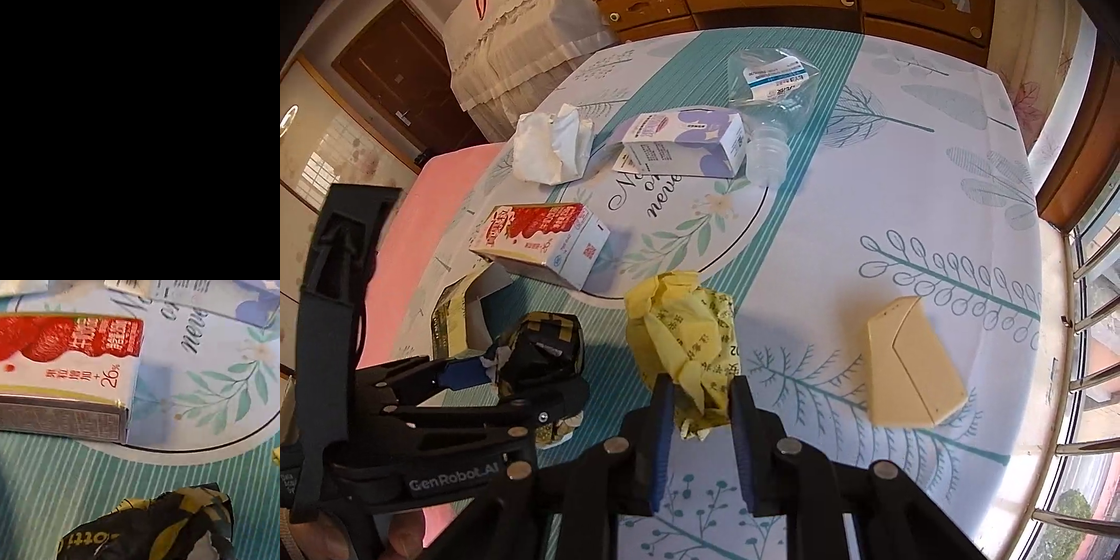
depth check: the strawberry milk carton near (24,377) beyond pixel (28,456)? No.
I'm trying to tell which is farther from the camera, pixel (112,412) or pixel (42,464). pixel (42,464)
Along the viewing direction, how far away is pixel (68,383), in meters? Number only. 0.115
